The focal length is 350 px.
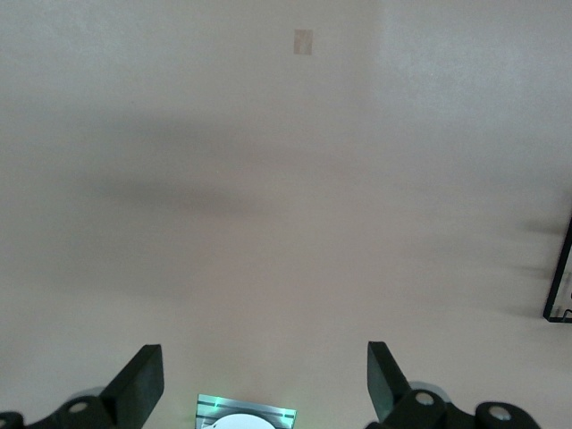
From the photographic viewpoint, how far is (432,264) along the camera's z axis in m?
0.56

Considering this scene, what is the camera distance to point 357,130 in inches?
19.23

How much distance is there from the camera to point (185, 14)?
44.8 centimetres

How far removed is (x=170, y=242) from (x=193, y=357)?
235 millimetres

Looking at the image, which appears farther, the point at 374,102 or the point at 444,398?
the point at 444,398

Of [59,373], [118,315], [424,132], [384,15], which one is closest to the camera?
[384,15]

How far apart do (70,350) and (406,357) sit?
2.068ft

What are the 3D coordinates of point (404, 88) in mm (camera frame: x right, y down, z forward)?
(156, -176, 466)

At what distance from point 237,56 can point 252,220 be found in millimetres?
235

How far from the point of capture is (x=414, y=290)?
0.57 metres

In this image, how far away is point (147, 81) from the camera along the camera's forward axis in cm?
47.9

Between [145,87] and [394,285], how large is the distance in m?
0.49

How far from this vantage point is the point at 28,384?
0.69 m

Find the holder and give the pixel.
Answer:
(561, 286)

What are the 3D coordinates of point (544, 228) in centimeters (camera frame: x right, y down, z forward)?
(39.2, 1.5, 52.5)

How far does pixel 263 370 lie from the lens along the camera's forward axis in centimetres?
64.8

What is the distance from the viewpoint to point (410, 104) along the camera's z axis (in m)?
0.47

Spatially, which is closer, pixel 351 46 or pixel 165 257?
pixel 351 46
